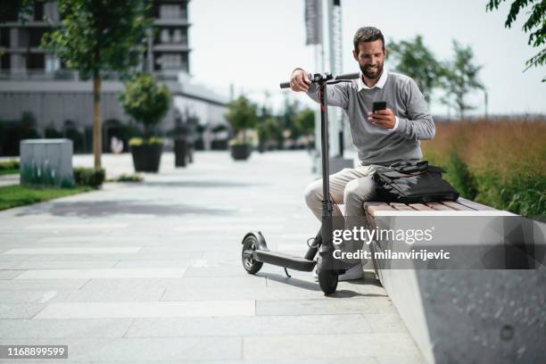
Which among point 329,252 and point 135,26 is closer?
point 329,252

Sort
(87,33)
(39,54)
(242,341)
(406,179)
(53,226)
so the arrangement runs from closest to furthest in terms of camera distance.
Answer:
(242,341) → (406,179) → (53,226) → (87,33) → (39,54)

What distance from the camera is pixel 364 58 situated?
4.36 meters

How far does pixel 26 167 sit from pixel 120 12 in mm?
4436

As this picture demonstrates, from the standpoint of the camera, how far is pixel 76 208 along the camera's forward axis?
1088 centimetres

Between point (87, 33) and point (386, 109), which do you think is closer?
point (386, 109)

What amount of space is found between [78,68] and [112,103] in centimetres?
4696

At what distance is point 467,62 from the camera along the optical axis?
39.1 m

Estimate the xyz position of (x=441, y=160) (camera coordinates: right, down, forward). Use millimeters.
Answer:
(2830, -368, 10805)

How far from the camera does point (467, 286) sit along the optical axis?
114 inches

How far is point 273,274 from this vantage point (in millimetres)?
5332

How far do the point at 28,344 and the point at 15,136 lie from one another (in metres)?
51.6

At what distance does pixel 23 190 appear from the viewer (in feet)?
47.2

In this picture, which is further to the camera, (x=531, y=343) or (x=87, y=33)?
(x=87, y=33)

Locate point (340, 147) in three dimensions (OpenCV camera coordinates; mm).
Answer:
(1613, -823, 15375)

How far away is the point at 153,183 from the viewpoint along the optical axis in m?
18.0

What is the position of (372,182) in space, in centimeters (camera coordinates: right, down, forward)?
(68, 0, 439)

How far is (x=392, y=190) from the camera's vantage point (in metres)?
4.19

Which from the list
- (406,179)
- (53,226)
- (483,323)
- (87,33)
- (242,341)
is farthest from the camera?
(87,33)

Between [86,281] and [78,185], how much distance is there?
443 inches

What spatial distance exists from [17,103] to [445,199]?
60.7 metres

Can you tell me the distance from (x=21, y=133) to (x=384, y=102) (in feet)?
174

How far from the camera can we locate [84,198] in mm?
12914
